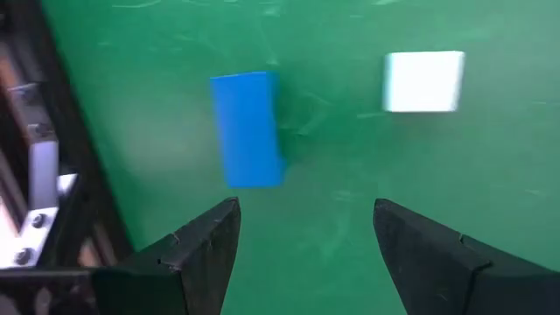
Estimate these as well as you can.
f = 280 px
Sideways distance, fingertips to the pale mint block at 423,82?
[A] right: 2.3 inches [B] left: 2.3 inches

[A] right: 2.3 inches

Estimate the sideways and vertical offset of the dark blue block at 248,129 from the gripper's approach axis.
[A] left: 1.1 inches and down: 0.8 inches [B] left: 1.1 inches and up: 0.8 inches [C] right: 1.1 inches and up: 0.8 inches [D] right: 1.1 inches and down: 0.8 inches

[B] left: 1.1 inches and up: 0.8 inches

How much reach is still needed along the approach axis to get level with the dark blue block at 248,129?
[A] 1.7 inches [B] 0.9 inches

[A] 1.7 inches

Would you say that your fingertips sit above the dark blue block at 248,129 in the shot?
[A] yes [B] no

[B] no

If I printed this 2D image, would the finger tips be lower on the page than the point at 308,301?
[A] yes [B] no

[B] no

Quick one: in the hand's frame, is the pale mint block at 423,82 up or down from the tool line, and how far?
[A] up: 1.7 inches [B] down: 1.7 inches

[A] up: 1.7 inches

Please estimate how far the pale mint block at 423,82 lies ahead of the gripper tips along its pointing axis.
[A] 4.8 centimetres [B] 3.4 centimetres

[A] 4.8 centimetres

